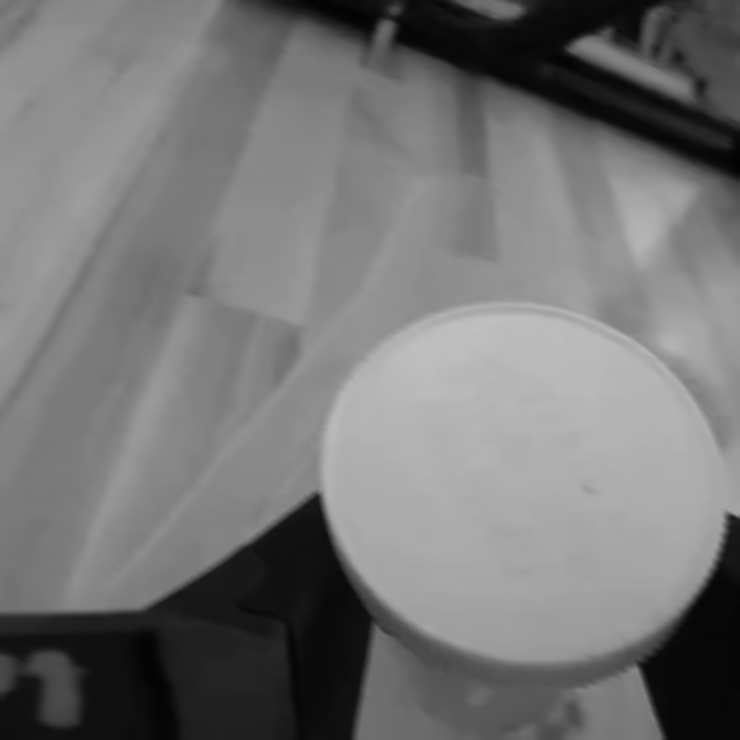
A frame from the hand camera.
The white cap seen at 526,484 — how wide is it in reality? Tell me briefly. About 0.044 m.
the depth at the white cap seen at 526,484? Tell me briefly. Around 0.071 m.
